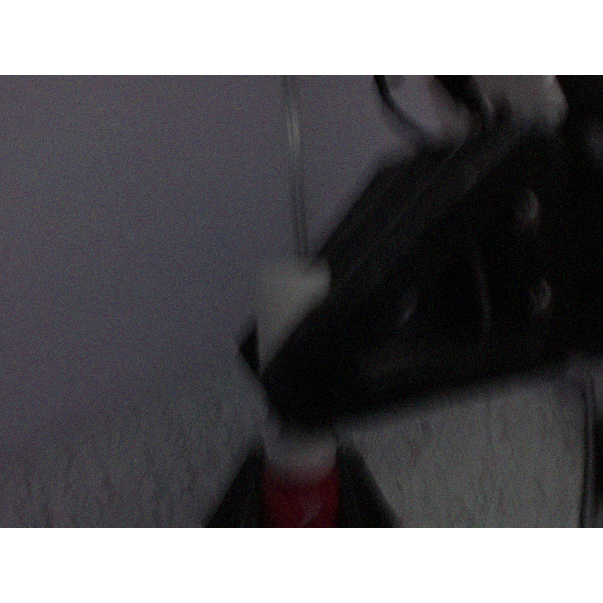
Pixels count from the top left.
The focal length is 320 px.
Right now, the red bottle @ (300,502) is 3.2 cm from the gripper tips.
